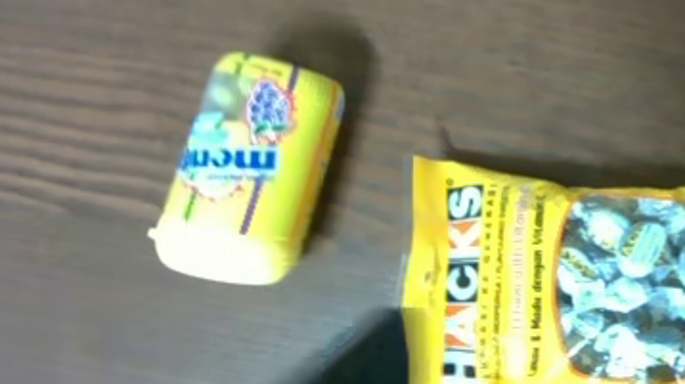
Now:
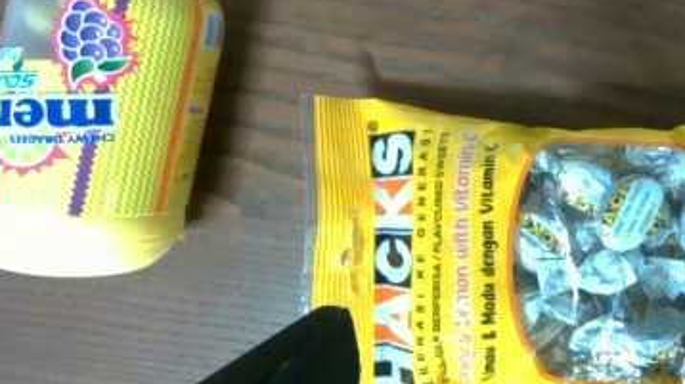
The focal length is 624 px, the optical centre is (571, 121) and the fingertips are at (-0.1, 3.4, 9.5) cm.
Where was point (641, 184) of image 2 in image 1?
[650, 227]
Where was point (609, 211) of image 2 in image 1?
[626, 245]
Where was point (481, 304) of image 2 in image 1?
[530, 313]
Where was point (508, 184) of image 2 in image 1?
[553, 223]
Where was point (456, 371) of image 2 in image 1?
[508, 368]
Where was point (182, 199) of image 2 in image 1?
[303, 233]
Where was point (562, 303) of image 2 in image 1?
[589, 317]
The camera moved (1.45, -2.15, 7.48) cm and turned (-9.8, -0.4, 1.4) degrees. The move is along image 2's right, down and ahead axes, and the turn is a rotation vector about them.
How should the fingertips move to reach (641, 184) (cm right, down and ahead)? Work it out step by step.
Match in image 1: (650, 227)
Lens distortion: small
Without the rotation = (650, 227) rotated by (9.8, 0.4, -1.4) degrees = (655, 117)
Parallax in y = 117 − 184 = -67 px
Pixels from centre = 117 − 121 = -4 px
Depth = (focal length × move down − pixels from centre × move ahead) ÷ parallax = (624 × (-2.15) − (-4) × 7.48) ÷ (-67) = (-1341.6 − (-29.92)) ÷ (-67) = -1311.68 ÷ (-67) = 19.6 cm
Right of the camera = (x − centre x) × depth ÷ focal length = (641 − 571) × 19.6 ÷ 624 = 2.2 cm
Down from the camera = (y − centre y) × depth ÷ focal length = (184 − 121) × 19.6 ÷ 624 = 2.0 cm
From the fingertips = (right, down, depth) − fingertips = (2.2, 2.0, 19.6) − (-0.1, 3.4, 9.5) = (2.3, -1.4, 10.1) cm
Is that point where the fingertips would close? no
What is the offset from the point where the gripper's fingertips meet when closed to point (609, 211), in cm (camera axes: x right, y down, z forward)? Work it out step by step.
Match in image 1: (626, 245)
Lens distortion: small
Without the rotation = (626, 245) rotated by (9.8, 0.4, -1.4) degrees = (631, 135)
Parallax in y = 135 − 211 = -76 px
Pixels from centre = 135 − 121 = 14 px
Depth = (focal length × move down − pixels from centre × move ahead) ÷ parallax = (624 × (-2.15) − 14 × 7.48) ÷ (-76) = (-1341.6 − 104.72) ÷ (-76) = -1446.32 ÷ (-76) = 19.0 cm
Right of the camera = (x − centre x) × depth ÷ focal length = (609 − 571) × 19.0 ÷ 624 = 1.2 cm
Down from the camera = (y − centre y) × depth ÷ focal length = (211 − 121) × 19.0 ÷ 624 = 2.7 cm
From the fingertips = (right, down, depth) − fingertips = (1.2, 2.7, 19.0) − (-0.1, 3.4, 9.5) = (1.3, -0.7, 9.5) cm
Is that point where the fingertips would close? no
